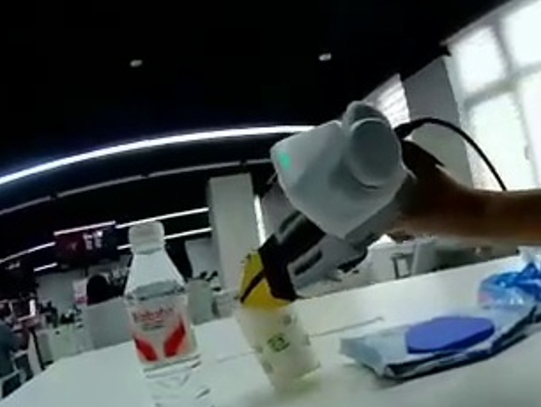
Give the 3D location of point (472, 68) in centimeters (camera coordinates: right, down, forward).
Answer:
(167.8, -133.6, 289.9)

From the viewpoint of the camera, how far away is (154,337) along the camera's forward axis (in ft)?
0.94

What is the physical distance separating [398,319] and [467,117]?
304.3 cm

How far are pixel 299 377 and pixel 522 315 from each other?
0.27m

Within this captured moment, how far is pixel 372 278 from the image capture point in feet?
12.43

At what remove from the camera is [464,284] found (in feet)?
2.71

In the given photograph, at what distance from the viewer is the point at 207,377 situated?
45.8cm

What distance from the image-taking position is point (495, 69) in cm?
264.1

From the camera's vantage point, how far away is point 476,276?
3.041ft

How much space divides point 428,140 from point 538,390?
3.62m

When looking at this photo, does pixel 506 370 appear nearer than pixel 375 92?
Yes

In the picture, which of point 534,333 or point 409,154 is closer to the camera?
point 409,154

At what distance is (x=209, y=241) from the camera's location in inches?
236.79

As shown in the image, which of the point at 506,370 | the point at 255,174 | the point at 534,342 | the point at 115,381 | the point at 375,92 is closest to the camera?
the point at 506,370

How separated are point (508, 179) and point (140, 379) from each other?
297.5 cm

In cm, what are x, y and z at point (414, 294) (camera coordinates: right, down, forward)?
(33.5, 20.9, 81.2)

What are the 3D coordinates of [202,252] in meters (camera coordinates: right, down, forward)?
(-1.099, 0.730, 5.954)

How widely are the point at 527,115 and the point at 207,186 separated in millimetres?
4795

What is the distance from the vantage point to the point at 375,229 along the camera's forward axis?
264mm

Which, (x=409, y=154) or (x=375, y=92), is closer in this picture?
(x=409, y=154)

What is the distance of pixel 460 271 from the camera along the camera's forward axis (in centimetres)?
113.4

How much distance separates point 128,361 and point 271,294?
544mm

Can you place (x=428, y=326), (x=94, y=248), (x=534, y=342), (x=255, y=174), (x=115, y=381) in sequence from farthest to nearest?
(x=255, y=174), (x=94, y=248), (x=115, y=381), (x=428, y=326), (x=534, y=342)
